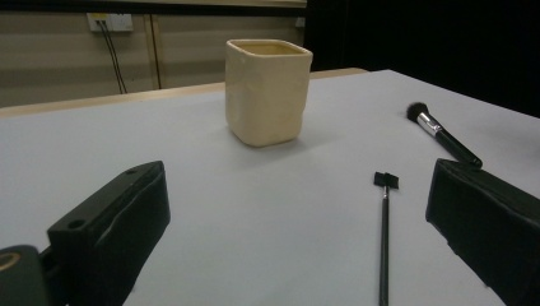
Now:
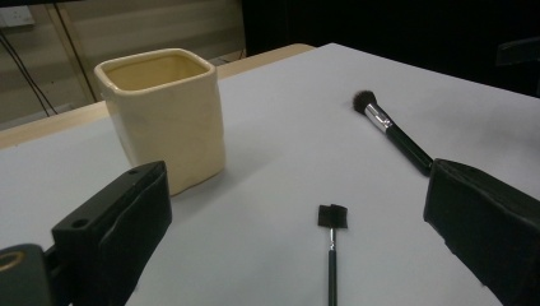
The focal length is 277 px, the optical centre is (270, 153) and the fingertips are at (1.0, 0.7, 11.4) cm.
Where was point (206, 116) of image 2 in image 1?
[300, 86]
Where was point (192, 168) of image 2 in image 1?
[278, 127]
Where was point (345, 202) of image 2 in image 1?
[397, 173]
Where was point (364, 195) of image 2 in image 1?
[414, 173]
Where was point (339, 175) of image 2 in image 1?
[392, 157]
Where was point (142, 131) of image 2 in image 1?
[256, 87]
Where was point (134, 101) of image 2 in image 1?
[259, 62]
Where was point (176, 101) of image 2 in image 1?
[284, 68]
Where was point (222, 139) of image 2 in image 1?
[302, 112]
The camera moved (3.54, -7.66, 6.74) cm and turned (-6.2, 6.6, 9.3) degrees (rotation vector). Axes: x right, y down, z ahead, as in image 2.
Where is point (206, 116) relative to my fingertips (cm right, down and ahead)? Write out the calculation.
In image 1: (300, 86)
Lens distortion: small
Corrected for the turn = (300, 86) rotated by (6.2, -6.6, -9.3) degrees = (255, 52)
Shift in y = 52 - 116 = -64 px
Pixels from centre = 52 - 153 = -101 px
Depth = (focal length * move down - pixels from centre * move ahead) / shift = (277 * (-7.66) - (-101) * 6.74) / (-64) = (-2121.82 - (-680.74)) / (-64) = -1441.08 / (-64) = 22.5 cm
Right of the camera = (x - centre x) * depth / focal length = (206 - 270) * 22.5 / 277 = -5.2 cm
Down from the camera = (y - centre y) * depth / focal length = (116 - 153) * 22.5 / 277 = -3.0 cm
Offset = (right, down, depth) - fingertips = (-5.2, -3.0, 22.5) - (1.0, 0.7, 11.4) = (-6.2, -3.7, 11.1) cm
Would the fingertips close on that exact spot? no
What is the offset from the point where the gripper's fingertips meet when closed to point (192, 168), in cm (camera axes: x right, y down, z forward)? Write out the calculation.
In image 1: (278, 127)
Lens distortion: small
Corrected for the turn = (278, 127) rotated by (6.2, -6.6, -9.3) degrees = (239, 98)
Shift in y = 98 - 168 = -70 px
Pixels from centre = 98 - 153 = -55 px
Depth = (focal length * move down - pixels from centre * move ahead) / shift = (277 * (-7.66) - (-55) * 6.74) / (-70) = (-2121.82 - (-370.7)) / (-70) = -1751.12 / (-70) = 25.0 cm
Right of the camera = (x - centre x) * depth / focal length = (192 - 270) * 25.0 / 277 = -7.0 cm
Down from the camera = (y - centre y) * depth / focal length = (168 - 153) * 25.0 / 277 = 1.4 cm
Offset = (right, down, depth) - fingertips = (-7.0, 1.4, 25.0) - (1.0, 0.7, 11.4) = (-8.0, 0.7, 13.6) cm
Would the fingertips close on that exact spot? no
